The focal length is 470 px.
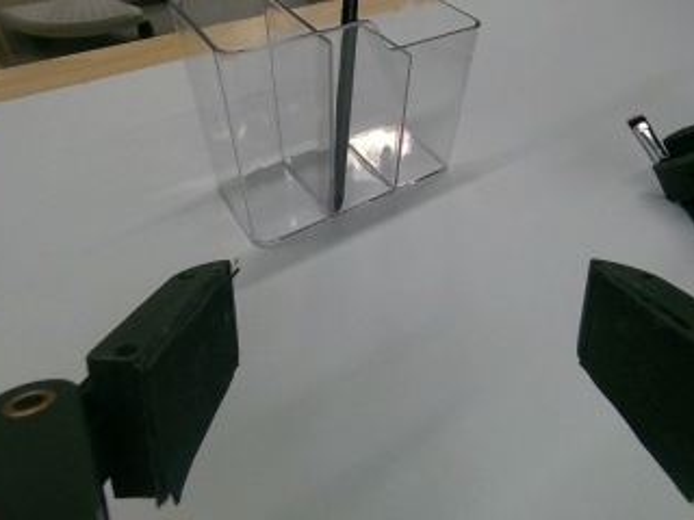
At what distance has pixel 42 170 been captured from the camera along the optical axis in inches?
10.98

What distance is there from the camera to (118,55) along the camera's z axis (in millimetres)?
411

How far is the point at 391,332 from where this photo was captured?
0.685ft

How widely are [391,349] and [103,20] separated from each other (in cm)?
177.6

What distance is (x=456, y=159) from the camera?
0.953 feet

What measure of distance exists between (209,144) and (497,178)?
0.164 meters

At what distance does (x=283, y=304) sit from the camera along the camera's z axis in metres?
0.218

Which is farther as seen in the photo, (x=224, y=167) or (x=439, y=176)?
(x=439, y=176)

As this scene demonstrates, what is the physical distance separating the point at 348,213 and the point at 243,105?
0.094 m

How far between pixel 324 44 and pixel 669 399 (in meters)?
0.161

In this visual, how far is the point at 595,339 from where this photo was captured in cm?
9.2

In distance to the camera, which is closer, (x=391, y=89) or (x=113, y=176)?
(x=391, y=89)

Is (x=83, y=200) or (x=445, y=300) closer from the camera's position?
(x=445, y=300)

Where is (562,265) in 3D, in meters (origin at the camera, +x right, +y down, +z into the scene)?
(0.109, 0.003, 0.235)

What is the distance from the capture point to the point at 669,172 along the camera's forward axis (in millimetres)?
254

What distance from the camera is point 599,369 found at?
9.1 centimetres

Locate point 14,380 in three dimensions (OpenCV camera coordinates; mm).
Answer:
(-134, 49, 192)

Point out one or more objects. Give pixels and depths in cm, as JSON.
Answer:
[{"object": "organiser", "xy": [259, 131], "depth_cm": 19.2}]
